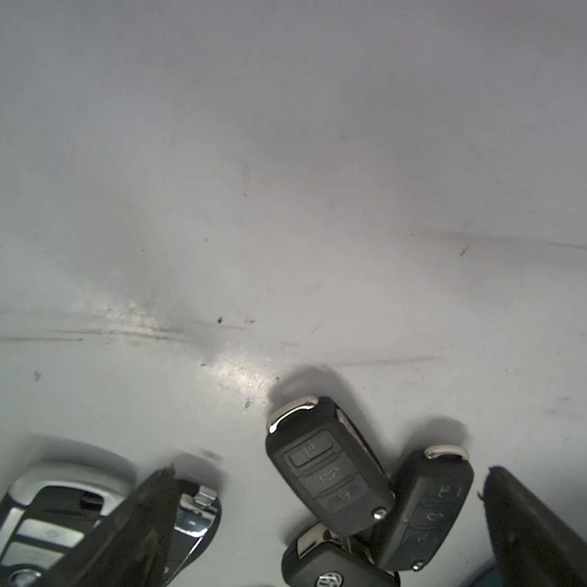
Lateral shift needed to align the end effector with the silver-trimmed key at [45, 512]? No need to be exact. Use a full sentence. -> Measured sideways from the fingers, the position of the silver-trimmed key at [45, 512] is 10 cm to the left.
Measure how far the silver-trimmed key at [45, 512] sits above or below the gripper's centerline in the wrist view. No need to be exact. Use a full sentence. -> In gripper coordinates, the vertical delta from the gripper's pointing axis to the silver-trimmed key at [45, 512] is 3 cm down.
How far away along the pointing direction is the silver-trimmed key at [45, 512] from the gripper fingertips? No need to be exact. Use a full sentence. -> The gripper's remaining advance to be level with the silver-trimmed key at [45, 512] is 1 cm.
